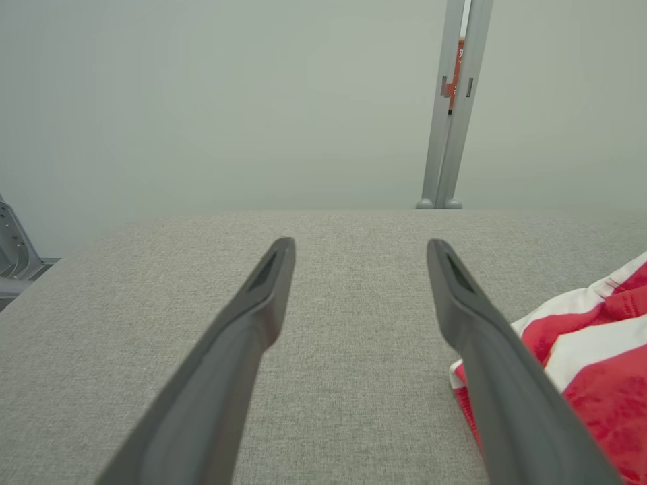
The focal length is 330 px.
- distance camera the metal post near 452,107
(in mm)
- 633 millimetres
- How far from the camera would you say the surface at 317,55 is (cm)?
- 59.4 centimetres
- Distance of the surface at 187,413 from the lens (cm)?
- 5.9 centimetres
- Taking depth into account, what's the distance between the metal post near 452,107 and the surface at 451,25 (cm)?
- 14.4 centimetres
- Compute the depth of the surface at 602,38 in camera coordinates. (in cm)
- 53.8 centimetres
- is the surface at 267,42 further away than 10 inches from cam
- Yes
